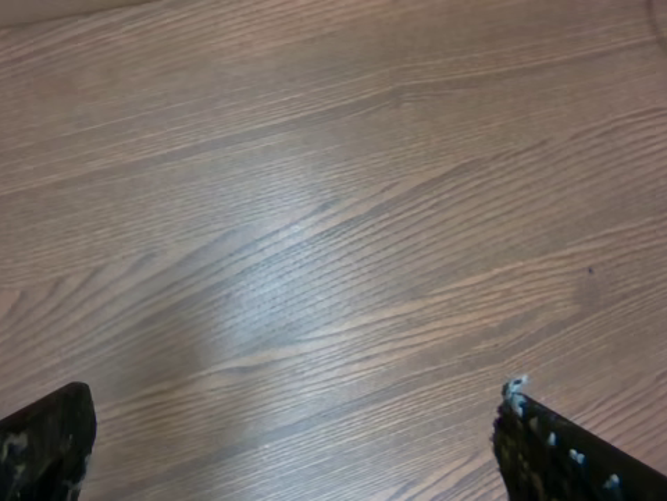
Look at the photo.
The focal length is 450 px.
From the camera's viewpoint, the farther of the point at (36, 468) and the point at (385, 219) is the point at (385, 219).
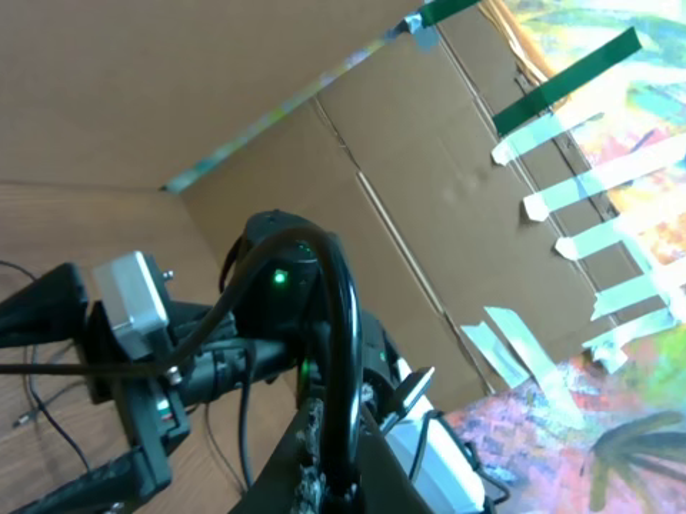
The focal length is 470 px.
From the camera's viewpoint, the farther of the point at (668, 137) and the point at (299, 289) is the point at (668, 137).
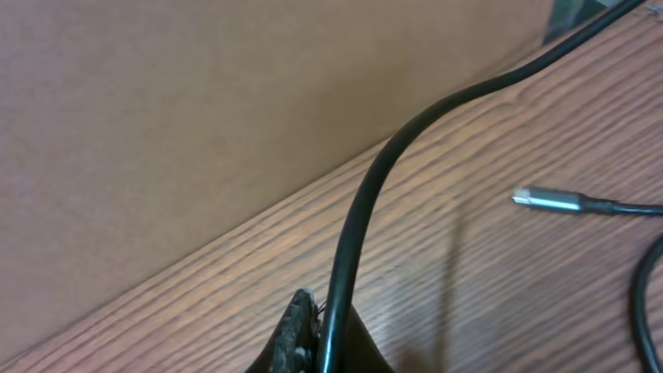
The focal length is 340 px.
From the camera's viewpoint, the farther of the point at (90, 144) and the point at (509, 182) is the point at (509, 182).
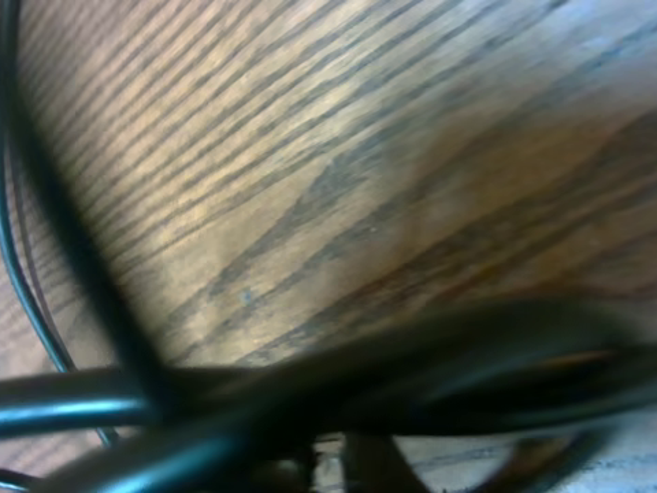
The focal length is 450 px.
From the camera's viewpoint, the farther of the point at (611, 280) and the point at (101, 82) is the point at (101, 82).
